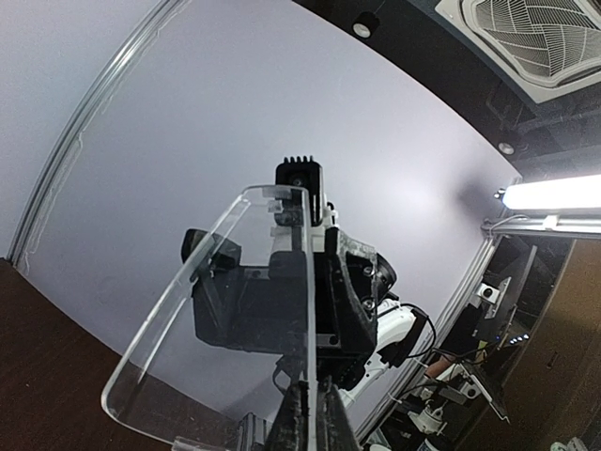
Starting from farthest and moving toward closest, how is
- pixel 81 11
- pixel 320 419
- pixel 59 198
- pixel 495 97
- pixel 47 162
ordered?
pixel 495 97 → pixel 59 198 → pixel 47 162 → pixel 81 11 → pixel 320 419

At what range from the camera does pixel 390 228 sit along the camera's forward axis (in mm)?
711

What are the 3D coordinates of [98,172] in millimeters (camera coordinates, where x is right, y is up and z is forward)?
(-489, 146, 610)

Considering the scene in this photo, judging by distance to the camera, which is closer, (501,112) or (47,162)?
(47,162)

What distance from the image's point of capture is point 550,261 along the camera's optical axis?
2631 millimetres

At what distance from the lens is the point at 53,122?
0.52m

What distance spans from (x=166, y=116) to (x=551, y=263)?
3.49 m

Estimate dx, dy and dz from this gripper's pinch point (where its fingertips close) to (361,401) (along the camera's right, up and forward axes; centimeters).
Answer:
(12.9, -36.5, 62.0)

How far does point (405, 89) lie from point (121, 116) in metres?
0.69

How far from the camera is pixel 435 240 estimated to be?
72.9 cm

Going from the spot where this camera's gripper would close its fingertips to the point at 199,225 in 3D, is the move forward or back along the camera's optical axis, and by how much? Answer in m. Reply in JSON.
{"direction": "forward", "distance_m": 0.559}

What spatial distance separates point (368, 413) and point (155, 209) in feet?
2.36

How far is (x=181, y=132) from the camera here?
0.64 meters

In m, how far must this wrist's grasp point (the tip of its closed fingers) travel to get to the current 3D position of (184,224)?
0.62

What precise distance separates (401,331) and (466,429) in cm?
274.7

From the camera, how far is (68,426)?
12.57 inches

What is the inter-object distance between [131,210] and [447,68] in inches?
90.74

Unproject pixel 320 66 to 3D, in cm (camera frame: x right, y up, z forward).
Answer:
(2.6, 39.9, 67.4)

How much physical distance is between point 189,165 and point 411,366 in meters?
0.71

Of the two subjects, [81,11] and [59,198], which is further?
[59,198]

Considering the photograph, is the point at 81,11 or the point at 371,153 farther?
the point at 371,153

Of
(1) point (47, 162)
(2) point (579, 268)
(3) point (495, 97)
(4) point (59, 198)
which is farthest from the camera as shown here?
(2) point (579, 268)

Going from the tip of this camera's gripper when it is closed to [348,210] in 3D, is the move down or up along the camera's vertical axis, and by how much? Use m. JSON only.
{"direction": "up", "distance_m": 0.106}

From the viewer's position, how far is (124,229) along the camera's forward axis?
2.058ft

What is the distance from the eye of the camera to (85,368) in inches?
18.14

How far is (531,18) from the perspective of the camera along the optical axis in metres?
0.62

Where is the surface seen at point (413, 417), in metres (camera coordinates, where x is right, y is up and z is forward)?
(0.463, -0.809, 1.195)
